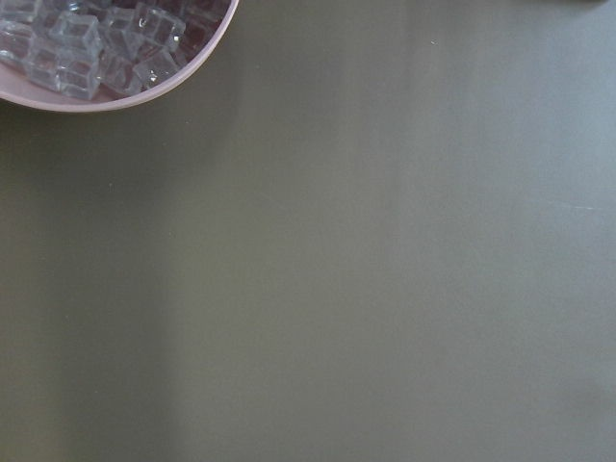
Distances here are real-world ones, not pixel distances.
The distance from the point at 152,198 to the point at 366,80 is 19.3 cm.
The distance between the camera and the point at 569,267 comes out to 39.7 cm.
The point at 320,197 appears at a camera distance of 36.2 cm.
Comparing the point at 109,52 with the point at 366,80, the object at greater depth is the point at 366,80.
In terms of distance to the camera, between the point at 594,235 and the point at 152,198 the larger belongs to the point at 594,235.
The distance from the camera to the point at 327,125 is 35.8 cm.
